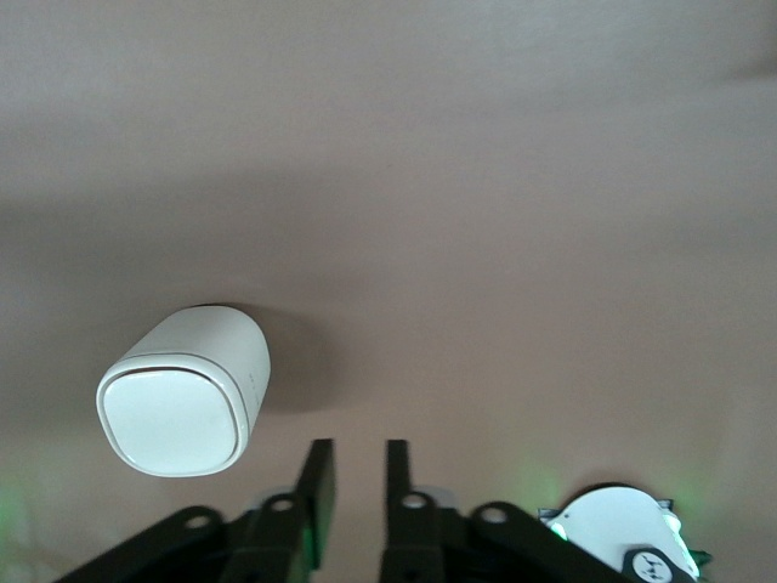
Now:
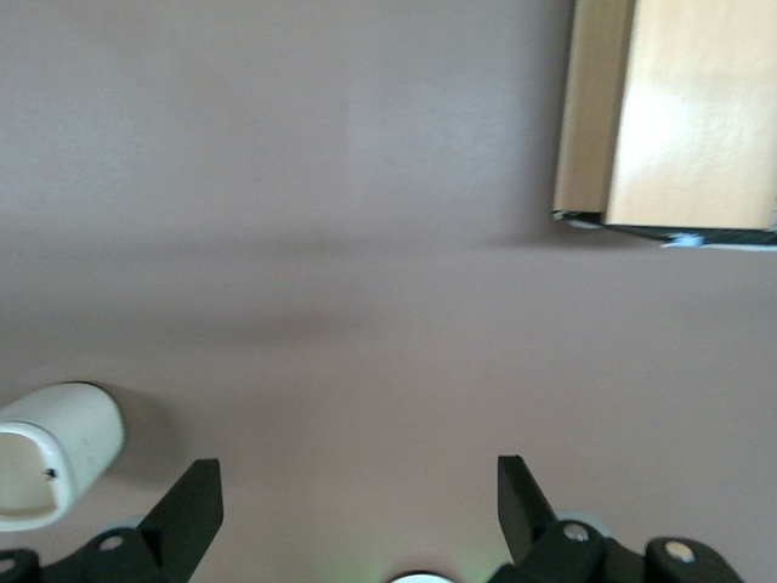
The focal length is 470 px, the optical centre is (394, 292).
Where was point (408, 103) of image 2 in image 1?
out of view
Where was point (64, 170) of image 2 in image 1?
[166, 21]
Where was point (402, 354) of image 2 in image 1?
[611, 235]
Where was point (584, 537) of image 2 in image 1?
on the gripper
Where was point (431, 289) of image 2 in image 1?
[656, 147]
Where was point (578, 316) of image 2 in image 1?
out of view
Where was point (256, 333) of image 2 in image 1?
[429, 225]
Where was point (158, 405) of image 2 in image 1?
[309, 324]
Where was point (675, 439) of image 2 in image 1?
out of view
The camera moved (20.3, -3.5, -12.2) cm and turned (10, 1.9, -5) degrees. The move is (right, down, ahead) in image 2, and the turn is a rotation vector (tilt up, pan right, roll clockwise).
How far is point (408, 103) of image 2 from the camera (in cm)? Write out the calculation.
In image 1: out of view, so can't triangulate
Depth by eye ≈ 55.4 cm
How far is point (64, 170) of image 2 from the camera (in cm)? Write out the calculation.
In image 1: (166, 21)
Lens distortion: small
Without the rotation = (166, 21) rotated by (-10, -1.9, 5) degrees = (186, 100)
Disparity in x = 186 - 64 = 122 px
Pixels from centre = 186 - 394 = -208 px
Depth = (focal length · move right - pixels from centre · move ahead) / disparity = (470 · 20.3 - (-208) · (-12.2)) / 122 = (9541 - 2537.6) / 122 = 7003.4 / 122 = 57.4 cm
